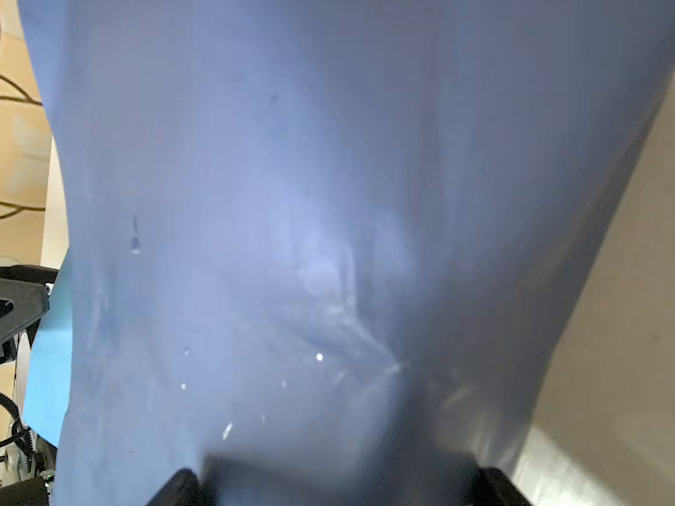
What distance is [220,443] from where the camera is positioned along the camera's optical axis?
94 millimetres

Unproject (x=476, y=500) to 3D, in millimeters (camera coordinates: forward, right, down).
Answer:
(87, 31, 52)

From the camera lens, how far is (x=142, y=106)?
0.088 meters

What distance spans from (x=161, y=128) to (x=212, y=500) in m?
0.078

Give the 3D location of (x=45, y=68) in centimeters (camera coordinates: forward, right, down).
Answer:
(11.0, -8.0, -4.7)

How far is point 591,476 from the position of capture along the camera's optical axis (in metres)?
0.100

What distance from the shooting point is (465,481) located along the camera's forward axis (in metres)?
0.096

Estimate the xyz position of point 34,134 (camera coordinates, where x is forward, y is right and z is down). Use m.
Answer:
(0.570, -0.433, -0.157)

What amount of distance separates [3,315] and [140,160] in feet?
0.646

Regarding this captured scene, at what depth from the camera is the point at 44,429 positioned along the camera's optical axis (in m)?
0.184

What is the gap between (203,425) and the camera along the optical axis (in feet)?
0.308

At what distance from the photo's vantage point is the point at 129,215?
0.093 m

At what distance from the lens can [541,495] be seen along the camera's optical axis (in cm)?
10.7

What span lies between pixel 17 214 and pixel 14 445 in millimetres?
305

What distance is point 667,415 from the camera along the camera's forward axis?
9.0cm
